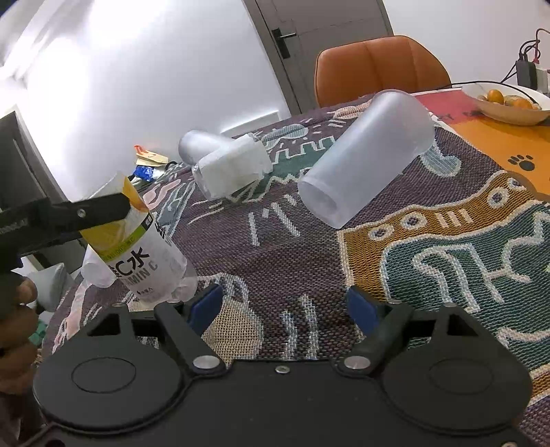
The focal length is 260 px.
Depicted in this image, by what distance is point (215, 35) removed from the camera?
1348 mm

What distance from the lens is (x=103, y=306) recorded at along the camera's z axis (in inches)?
10.55

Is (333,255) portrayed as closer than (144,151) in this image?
Yes

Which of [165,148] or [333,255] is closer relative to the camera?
[333,255]

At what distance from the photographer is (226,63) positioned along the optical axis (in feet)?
4.861

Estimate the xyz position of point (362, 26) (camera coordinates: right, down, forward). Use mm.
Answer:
(540, -1351, 1259)

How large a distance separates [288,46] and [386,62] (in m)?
1.010

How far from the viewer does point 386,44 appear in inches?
26.17

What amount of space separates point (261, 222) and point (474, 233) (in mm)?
213

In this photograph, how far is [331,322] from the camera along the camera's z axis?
0.159 metres

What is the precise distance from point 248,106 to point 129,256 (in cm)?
175.5

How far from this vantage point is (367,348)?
0.063 metres

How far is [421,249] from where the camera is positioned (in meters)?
0.167

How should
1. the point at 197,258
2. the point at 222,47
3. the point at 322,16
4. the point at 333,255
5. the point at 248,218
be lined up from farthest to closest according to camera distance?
1. the point at 222,47
2. the point at 322,16
3. the point at 248,218
4. the point at 197,258
5. the point at 333,255

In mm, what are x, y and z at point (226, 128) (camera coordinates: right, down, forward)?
(-416, -749, 1783)

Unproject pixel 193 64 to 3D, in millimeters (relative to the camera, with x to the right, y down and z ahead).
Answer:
(-628, -1162, 1475)

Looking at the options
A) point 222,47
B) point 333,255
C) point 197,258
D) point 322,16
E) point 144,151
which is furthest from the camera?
point 144,151

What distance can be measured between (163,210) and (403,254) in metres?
0.396

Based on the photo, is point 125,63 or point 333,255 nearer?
point 333,255

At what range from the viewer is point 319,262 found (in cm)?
20.5

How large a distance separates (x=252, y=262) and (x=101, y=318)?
0.165m

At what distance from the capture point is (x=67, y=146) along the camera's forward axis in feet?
5.923

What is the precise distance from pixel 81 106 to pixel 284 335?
8.428 feet
